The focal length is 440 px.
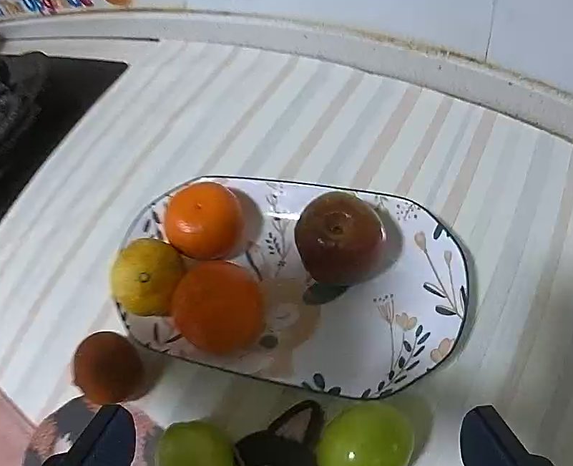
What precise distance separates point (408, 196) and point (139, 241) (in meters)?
0.218

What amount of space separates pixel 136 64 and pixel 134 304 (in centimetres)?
38.9

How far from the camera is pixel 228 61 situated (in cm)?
50.6

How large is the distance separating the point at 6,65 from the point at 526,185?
73.2 cm

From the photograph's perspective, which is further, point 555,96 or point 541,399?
point 555,96

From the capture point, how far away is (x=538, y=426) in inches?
9.82

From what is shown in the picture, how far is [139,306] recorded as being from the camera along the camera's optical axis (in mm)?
303

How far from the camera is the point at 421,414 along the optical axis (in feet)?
0.894

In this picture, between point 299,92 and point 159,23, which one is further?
point 159,23

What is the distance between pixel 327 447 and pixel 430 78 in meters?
0.355

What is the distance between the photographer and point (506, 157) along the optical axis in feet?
1.202

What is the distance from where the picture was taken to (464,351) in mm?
289

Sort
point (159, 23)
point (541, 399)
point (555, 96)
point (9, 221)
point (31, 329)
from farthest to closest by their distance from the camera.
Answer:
point (159, 23), point (9, 221), point (31, 329), point (555, 96), point (541, 399)

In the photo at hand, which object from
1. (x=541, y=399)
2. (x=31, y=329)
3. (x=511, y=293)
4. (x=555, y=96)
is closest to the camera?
(x=541, y=399)

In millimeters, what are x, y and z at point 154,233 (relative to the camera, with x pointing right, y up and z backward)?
(-114, 2, -371)

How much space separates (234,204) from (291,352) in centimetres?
11.9

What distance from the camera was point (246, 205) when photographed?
1.209 ft

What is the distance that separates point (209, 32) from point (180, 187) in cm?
25.5

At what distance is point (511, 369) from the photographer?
275mm

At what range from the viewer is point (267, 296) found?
0.331 m

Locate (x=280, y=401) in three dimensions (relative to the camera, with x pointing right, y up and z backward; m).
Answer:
(-0.005, -0.118, -0.297)

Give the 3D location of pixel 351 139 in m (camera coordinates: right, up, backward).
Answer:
(0.060, 0.089, -0.406)

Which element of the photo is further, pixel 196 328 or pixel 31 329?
pixel 31 329
